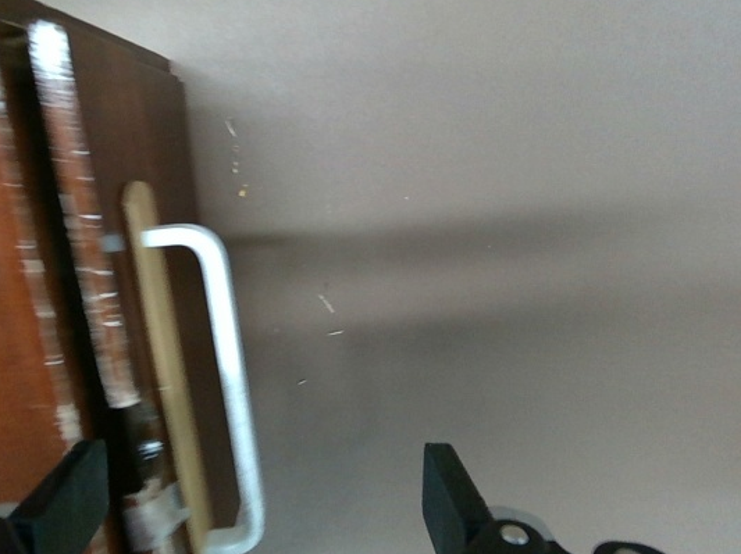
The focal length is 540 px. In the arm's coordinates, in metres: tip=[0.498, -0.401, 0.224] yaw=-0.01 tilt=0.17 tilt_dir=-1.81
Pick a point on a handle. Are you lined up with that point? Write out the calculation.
Handle: pixel (227, 543)
Spot straight below the gripper: (298, 255)
Offset right in the picture ≈ -0.028 m
Offset up in the picture ≈ -0.092 m
Picture right, in the arm's axes = (cos(yaw), sin(yaw)) = (cos(-0.01), sin(-0.01)) = (1.000, -0.010)
Picture up, in the arm's axes = (-sin(yaw), cos(yaw)) = (0.010, 1.000)
Move = offset right × picture right + offset up × picture up = -0.028 × (1.000, -0.010) + (-0.092) × (0.010, 1.000) = (-0.029, -0.092) m
Target = tip + move = (0.498, -0.401) + (-0.029, -0.092) = (0.469, -0.493) m
Length of the move = √((-0.029)² + (-0.092)²) = 0.096 m
Lined up (within 0.02 m)? 0.096 ≥ 0.02, so no
